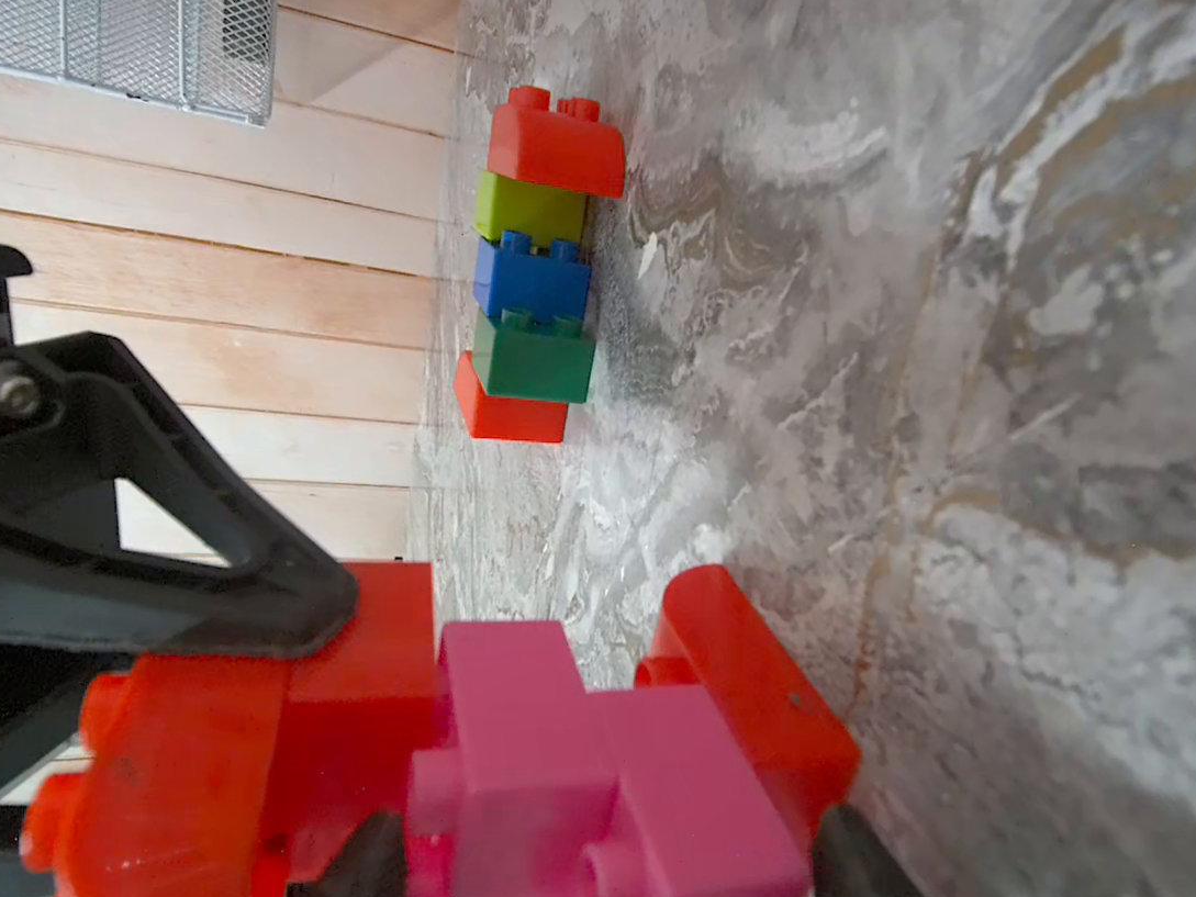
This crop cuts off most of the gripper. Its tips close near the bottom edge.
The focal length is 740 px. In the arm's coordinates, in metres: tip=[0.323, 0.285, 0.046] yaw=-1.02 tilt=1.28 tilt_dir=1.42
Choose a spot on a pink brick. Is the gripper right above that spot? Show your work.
Pink brick: at (699, 875)
Spot straight below the gripper: (622, 854)
Error right in the image ≈ 0.014 m
Error up in the image ≈ 0.002 m
Image right, in the arm's axes = (cos(yaw), sin(yaw)) = (cos(-1.02), sin(-1.02)) = (0.523, -0.852)
Image up, in the arm's axes = (-sin(yaw), cos(yaw)) = (0.852, 0.523)
Move = error right × image right + error up × image up = 0.014 × (0.523, -0.852) + 0.002 × (0.852, 0.523) = (0.009, -0.011) m
Goal = tip + move = (0.323, 0.285) + (0.009, -0.011) = (0.332, 0.274) m
Distance to move = √(0.009² + (-0.011)²) = 0.014 m
Lined up (within 0.02 m)? 0.014 < 0.02, so yes
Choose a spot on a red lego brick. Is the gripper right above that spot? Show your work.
Red lego brick: at (552, 148)
Spot straight below the gripper: (622, 854)
Error right in the image ≈ -0.086 m
Error up in the image ≈ 0.146 m
Image right, in the arm's axes = (cos(yaw), sin(yaw)) = (cos(-1.02), sin(-1.02)) = (0.523, -0.852)
Image up, in the arm's axes = (-sin(yaw), cos(yaw)) = (0.852, 0.523)
Move = error right × image right + error up × image up = -0.086 × (0.523, -0.852) + 0.146 × (0.852, 0.523) = (0.079, 0.150) m
Goal = tip + move = (0.323, 0.285) + (0.079, 0.150) = (0.402, 0.435) m
Distance to move = √(0.079² + 0.150²) = 0.170 m
Lined up (within 0.02 m)? 0.170 ≥ 0.02, so no
